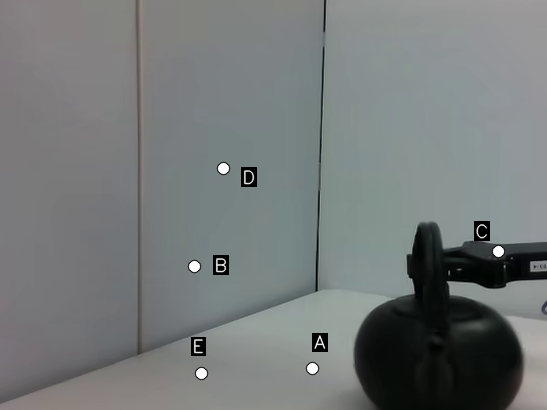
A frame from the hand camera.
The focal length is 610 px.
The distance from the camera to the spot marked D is 76.2 centimetres.
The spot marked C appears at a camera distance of 52.0 centimetres.
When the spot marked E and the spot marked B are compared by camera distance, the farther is the spot marked B.
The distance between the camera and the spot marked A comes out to 61.5 centimetres.
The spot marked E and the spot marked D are 26.9 centimetres apart.
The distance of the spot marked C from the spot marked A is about 21.7 centimetres.
